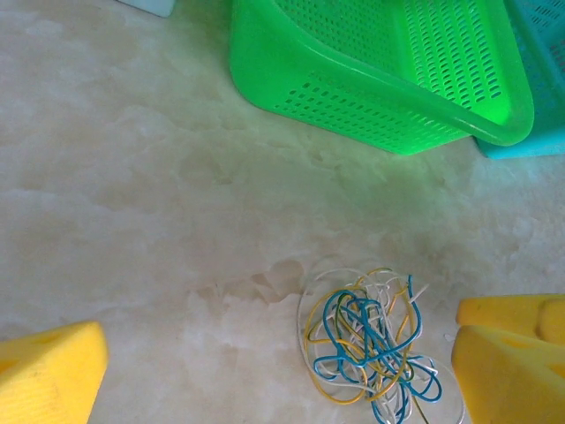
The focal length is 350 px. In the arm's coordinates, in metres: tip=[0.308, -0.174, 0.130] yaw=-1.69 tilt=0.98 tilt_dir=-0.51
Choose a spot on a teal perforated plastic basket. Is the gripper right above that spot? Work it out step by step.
Teal perforated plastic basket: pixel (532, 26)
Spot straight below the gripper: (173, 354)
Offset right in the picture ≈ 0.267 m
Offset up in the picture ≈ 0.288 m
Picture right, in the arm's axes = (cos(yaw), sin(yaw)) = (cos(-1.69), sin(-1.69)) = (-0.119, -0.993)
Picture up, in the arm's axes = (-sin(yaw), cos(yaw)) = (0.993, -0.119)
Move = offset right * picture right + offset up * picture up = 0.267 * (-0.119, -0.993) + 0.288 * (0.993, -0.119) = (0.254, -0.299) m
Target = tip + move = (0.308, -0.174) + (0.254, -0.299) = (0.562, -0.473) m
Distance to move = sqrt(0.254^2 + (-0.299)^2) = 0.392 m
Lined up (within 0.02 m)? 0.392 >= 0.02, so no
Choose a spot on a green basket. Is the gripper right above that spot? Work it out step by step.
Green basket: pixel (446, 87)
Spot straight below the gripper: (173, 354)
Offset right in the picture ≈ 0.218 m
Offset up in the picture ≈ 0.244 m
Picture right, in the arm's axes = (cos(yaw), sin(yaw)) = (cos(-1.69), sin(-1.69)) = (-0.119, -0.993)
Picture up, in the arm's axes = (-sin(yaw), cos(yaw)) = (0.993, -0.119)
Move = offset right * picture right + offset up * picture up = 0.218 * (-0.119, -0.993) + 0.244 * (0.993, -0.119) = (0.216, -0.246) m
Target = tip + move = (0.308, -0.174) + (0.216, -0.246) = (0.524, -0.420) m
Distance to move = sqrt(0.216^2 + (-0.246)^2) = 0.327 m
Lined up (within 0.02 m)? 0.327 >= 0.02, so no
